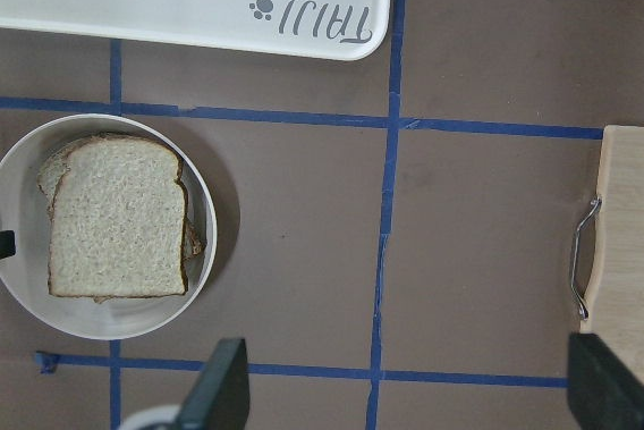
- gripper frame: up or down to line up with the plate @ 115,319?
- In the end effector's frame, the vertical direction toward the plate @ 115,319 is down.
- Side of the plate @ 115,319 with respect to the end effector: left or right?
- Easy: left.
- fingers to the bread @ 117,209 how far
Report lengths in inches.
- The fingertips are 14 in from the bread @ 117,209.
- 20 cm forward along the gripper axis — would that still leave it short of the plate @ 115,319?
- Yep.
